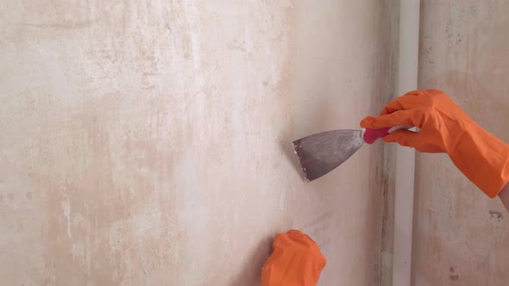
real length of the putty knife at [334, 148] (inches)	8
